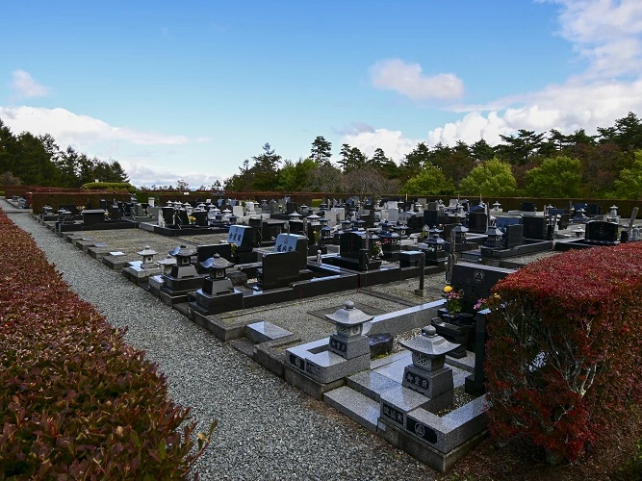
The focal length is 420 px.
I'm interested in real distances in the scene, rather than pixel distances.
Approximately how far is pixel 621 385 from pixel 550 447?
959 millimetres

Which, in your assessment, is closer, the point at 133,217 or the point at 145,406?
the point at 145,406

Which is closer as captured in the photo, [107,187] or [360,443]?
[360,443]

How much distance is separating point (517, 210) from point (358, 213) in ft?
71.2

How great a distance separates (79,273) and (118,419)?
11527mm

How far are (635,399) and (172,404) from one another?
16.6 ft

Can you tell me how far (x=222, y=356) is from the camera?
6.55 m

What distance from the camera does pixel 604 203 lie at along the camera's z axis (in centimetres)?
3506

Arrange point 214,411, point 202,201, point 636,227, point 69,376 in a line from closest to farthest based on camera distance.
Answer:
point 69,376
point 214,411
point 636,227
point 202,201

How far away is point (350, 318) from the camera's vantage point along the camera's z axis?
215 inches

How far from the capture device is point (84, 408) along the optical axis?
2332mm

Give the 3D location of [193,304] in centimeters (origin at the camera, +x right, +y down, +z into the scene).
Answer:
(-259, 130, 852)

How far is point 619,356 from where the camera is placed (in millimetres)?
3765

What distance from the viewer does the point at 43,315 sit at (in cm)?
372

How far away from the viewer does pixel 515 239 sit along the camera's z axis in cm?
1581

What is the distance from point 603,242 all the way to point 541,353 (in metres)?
15.8

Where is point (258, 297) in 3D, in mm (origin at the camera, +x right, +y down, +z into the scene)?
(-1344, 1230, 8990)

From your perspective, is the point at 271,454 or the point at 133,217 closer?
the point at 271,454

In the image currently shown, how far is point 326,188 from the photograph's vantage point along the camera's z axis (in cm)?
5285

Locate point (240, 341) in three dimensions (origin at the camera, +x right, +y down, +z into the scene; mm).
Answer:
(-1382, 1719, 7154)

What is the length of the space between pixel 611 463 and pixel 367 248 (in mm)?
8015

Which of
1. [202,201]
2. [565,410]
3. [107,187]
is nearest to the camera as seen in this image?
[565,410]

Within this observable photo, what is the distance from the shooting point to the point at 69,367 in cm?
268
